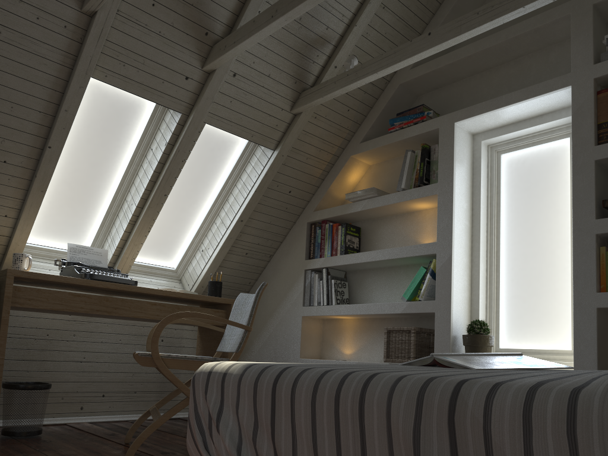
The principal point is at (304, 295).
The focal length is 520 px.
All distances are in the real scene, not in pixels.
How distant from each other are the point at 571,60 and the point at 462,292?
3.97ft

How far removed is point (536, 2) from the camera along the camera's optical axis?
6.65 ft

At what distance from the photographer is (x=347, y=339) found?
3.49 metres

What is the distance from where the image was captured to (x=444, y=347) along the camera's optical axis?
2.73 metres

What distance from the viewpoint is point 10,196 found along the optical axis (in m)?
2.64

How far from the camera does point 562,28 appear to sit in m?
2.57

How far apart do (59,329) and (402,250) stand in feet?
6.82

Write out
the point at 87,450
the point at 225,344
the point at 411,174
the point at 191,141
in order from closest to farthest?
the point at 87,450, the point at 225,344, the point at 191,141, the point at 411,174

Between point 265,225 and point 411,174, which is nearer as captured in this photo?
point 411,174

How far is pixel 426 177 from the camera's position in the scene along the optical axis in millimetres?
2956

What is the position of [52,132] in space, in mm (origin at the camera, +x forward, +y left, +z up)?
(2476, 1192, 774)

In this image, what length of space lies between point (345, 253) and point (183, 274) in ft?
4.01

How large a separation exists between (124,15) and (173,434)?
2088 mm

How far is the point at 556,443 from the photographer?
52 centimetres

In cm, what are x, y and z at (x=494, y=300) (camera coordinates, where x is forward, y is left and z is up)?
(287, -105, -3)

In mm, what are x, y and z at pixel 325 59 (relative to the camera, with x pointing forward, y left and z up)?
(2906, -121, 1318)

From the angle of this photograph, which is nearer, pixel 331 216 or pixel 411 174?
pixel 411 174

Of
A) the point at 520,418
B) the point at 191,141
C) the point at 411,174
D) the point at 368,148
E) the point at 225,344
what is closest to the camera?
the point at 520,418

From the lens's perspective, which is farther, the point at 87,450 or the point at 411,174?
the point at 411,174

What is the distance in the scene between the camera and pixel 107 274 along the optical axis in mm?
2927

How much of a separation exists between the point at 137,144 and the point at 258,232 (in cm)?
99

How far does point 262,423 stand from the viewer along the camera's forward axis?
0.84m

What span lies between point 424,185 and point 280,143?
0.89 meters
